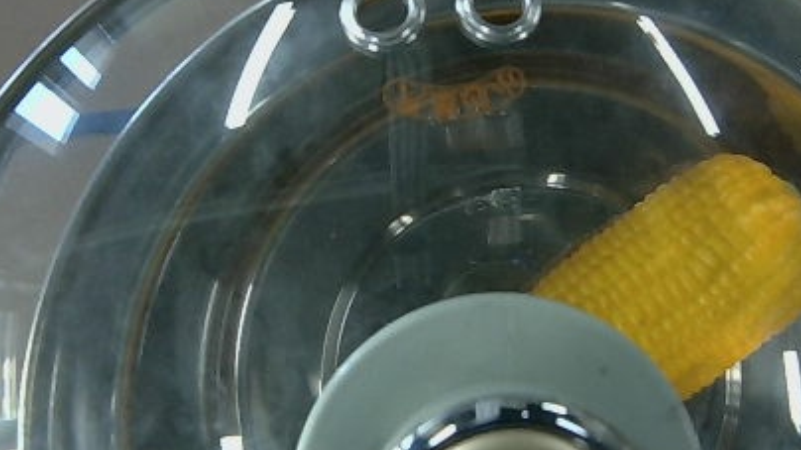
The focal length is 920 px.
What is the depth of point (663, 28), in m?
0.229
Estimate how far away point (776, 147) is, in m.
0.241
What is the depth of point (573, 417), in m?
0.146
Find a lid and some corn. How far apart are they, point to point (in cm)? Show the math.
Lid: pixel (377, 92), depth ≈ 24.7 cm
Corn: pixel (712, 264), depth ≈ 23.8 cm
Offset across the image ≈ 9.9 cm
Depth offset = 24.7 - 23.8 = 0.9 cm
Distance = sqrt(offset across the image^2 + depth offset^2) = sqrt(9.9^2 + 0.9^2) = 9.9 cm
